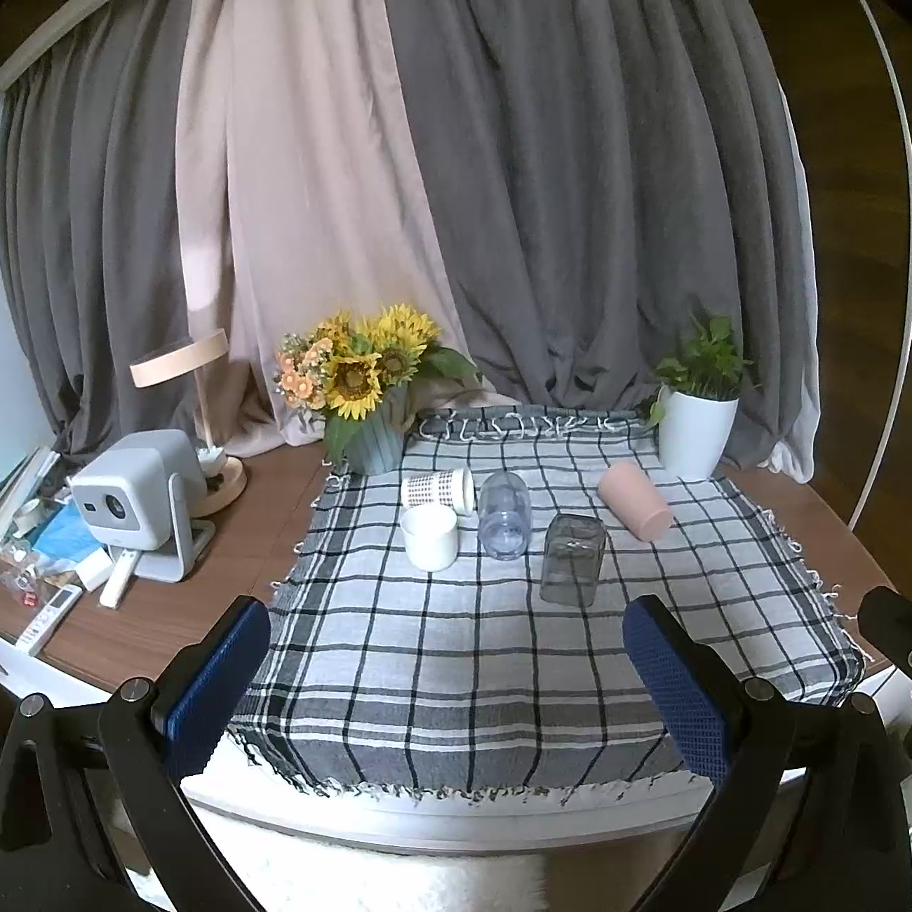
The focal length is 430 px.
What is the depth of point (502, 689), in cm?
37.4
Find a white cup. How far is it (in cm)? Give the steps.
Pixel: (429, 527)
Opposite edges: (428, 503), (432, 571)
Apparent size = √((432 - 428)² + (571 - 503)²) = 68 px
Actual size ≈ 8.5 cm
Depth = focal length × actual size / apparent size = 430 × 8.5 / 68 = 53.8 cm
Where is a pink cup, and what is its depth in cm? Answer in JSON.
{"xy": [628, 492], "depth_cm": 54.9}
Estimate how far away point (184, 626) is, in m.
0.454
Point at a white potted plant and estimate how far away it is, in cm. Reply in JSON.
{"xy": [694, 410], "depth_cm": 58.2}
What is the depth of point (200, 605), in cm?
48.8
